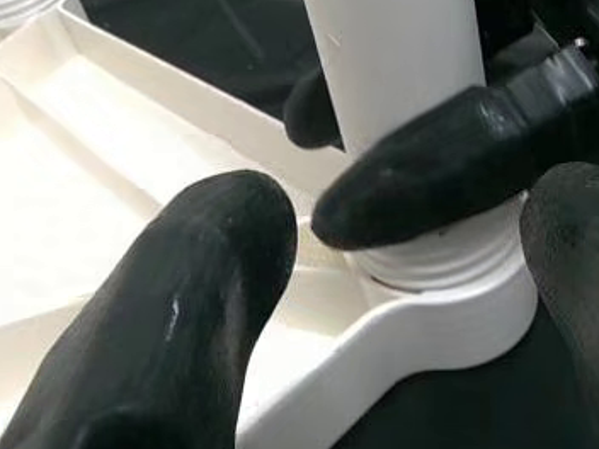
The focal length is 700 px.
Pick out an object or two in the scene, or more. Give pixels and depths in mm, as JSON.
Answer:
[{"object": "corner socket", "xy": [451, 306], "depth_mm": 177}]

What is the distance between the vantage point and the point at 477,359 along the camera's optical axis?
188 mm

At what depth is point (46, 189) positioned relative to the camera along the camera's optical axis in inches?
11.97

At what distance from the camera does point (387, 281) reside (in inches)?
7.18

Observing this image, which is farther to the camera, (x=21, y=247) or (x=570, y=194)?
(x=21, y=247)

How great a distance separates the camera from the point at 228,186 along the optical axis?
96mm

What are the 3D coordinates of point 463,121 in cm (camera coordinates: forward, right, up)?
(14.4, 3.5, 2.2)

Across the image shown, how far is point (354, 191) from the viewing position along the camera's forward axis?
15.8cm

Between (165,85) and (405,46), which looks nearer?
(405,46)

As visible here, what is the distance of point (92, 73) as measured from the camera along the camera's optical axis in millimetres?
353

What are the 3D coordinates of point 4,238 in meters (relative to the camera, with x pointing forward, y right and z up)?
(0.287, -0.117, -0.005)

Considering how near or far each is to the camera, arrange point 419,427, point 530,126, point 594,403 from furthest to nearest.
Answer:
point 419,427 > point 530,126 > point 594,403

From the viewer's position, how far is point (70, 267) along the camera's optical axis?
259 mm

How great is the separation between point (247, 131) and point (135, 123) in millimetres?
78

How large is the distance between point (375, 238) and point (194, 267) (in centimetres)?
9.3

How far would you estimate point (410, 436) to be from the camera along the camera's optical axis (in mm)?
184

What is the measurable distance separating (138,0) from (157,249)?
1.330 ft

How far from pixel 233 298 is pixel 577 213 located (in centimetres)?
4.2
